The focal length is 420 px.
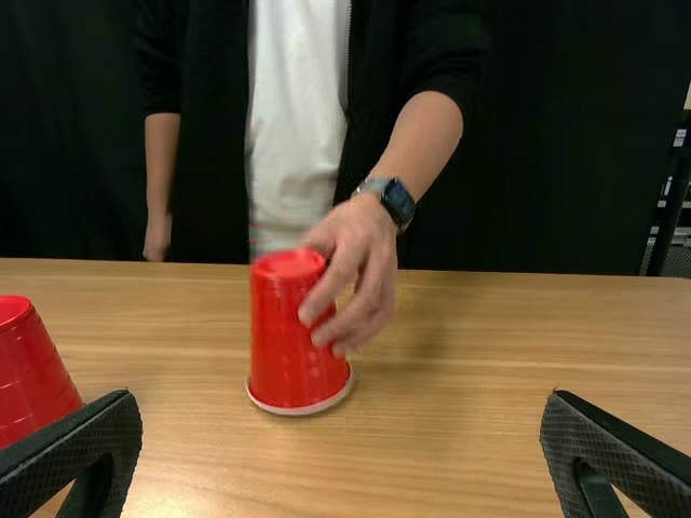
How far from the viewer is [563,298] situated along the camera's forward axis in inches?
21.72

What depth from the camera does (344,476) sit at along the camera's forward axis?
299 millimetres

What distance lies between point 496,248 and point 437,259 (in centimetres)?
12.9

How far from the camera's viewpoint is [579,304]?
0.536m

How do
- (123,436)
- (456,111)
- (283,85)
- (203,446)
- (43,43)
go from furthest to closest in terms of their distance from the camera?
(43,43), (283,85), (456,111), (203,446), (123,436)

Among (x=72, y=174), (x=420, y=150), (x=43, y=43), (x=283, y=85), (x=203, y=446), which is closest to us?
(x=203, y=446)

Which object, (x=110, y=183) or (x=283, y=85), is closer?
(x=283, y=85)

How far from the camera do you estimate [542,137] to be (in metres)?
0.817

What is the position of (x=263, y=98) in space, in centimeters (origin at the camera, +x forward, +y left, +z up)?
(60.7, 10.8, 23.6)

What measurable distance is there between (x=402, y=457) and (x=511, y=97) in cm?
71.6

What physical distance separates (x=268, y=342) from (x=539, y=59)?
75.1cm

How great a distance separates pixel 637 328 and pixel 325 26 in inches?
21.60

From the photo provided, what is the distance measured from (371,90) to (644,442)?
57.8 centimetres

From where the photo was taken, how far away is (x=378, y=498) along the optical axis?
0.282 metres

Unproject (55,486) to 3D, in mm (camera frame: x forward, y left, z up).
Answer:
(69, 47, -37)

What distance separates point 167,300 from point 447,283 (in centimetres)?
38.2

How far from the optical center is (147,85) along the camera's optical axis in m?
0.688

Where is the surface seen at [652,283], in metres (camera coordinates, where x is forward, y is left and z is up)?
(0.593, -0.449, -0.032)

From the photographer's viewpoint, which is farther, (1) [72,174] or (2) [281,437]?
(1) [72,174]

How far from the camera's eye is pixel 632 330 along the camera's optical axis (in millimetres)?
477

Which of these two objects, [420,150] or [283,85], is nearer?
[420,150]

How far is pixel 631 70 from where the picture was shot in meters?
0.779

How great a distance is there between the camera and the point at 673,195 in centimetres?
118.1
